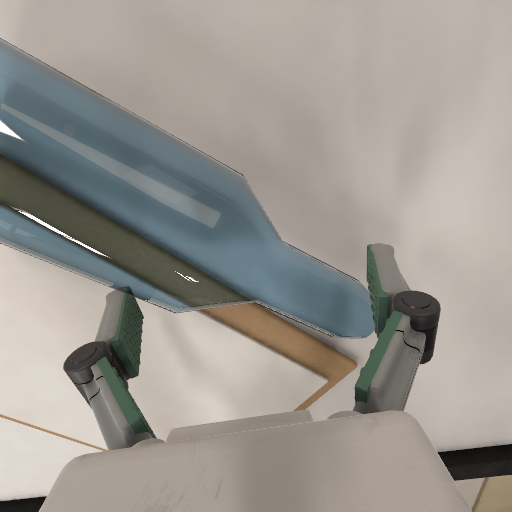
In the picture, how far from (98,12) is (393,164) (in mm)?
201

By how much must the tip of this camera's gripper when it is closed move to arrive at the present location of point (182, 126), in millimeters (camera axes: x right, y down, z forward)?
(-44, -100, 13)

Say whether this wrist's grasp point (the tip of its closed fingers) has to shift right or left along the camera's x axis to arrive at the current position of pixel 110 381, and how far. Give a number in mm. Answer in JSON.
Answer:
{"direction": "left", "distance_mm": 47}

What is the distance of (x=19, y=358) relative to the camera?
0.787 feet

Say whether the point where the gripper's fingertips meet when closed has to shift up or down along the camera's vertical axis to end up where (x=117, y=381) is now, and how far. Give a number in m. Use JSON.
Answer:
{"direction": "down", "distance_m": 0.028}

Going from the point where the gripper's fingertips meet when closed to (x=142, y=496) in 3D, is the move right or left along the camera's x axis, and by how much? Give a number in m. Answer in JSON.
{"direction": "left", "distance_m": 0.017}

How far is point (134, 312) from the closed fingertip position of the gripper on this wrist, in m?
0.07

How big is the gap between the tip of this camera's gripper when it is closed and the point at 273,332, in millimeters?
98

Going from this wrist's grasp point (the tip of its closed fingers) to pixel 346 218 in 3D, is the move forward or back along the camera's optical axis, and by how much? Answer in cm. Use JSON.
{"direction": "forward", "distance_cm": 4.2}

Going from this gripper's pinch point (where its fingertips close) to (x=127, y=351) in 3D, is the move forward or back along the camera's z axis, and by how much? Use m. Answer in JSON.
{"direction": "back", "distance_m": 0.039}

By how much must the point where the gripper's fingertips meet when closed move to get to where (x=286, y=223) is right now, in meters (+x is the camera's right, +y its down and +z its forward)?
(0.027, -0.041, 0.043)

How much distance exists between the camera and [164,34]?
0.491 feet

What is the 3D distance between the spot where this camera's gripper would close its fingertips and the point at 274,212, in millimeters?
65

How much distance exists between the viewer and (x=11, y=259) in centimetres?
19.6

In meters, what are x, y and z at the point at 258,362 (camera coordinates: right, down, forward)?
(0.002, 0.101, 0.248)

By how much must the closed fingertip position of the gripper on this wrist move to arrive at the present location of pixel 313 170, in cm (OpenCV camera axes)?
(4.4, -7.6, 2.6)

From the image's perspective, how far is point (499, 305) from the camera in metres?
0.24

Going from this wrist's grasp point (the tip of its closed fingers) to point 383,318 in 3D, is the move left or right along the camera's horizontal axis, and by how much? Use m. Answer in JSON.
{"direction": "right", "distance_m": 0.058}

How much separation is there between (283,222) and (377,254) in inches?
3.20

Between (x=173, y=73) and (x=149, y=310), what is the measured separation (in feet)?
0.56
